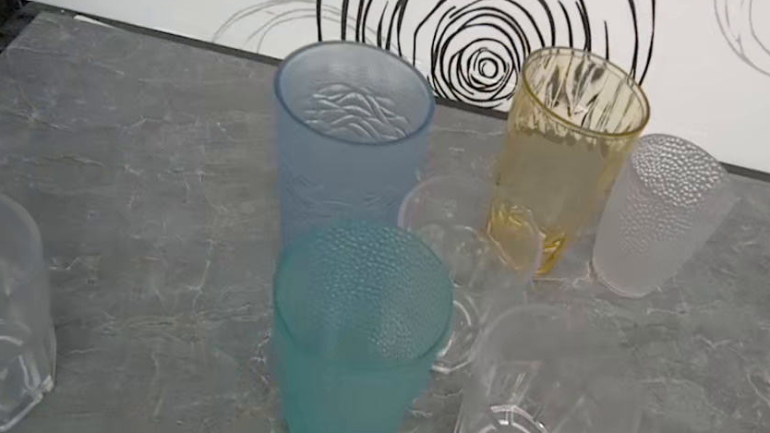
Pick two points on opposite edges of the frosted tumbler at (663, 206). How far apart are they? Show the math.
Physical size: about 11.5 cm
Edge pixels: (610, 287), (702, 149)
Size in the image = sqrt((702 - 610)^2 + (287 - 149)^2) = 166 px
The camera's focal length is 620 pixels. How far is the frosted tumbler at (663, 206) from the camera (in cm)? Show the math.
Depth = focal length * physical size / size in the image = 620 * 11.5 / 166 = 43.0 cm
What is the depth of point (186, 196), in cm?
43.1
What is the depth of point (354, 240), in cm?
30.2
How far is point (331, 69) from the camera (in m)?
0.344
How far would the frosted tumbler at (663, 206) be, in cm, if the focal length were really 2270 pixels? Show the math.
Depth = focal length * physical size / size in the image = 2270 * 11.5 / 166 = 157.3 cm
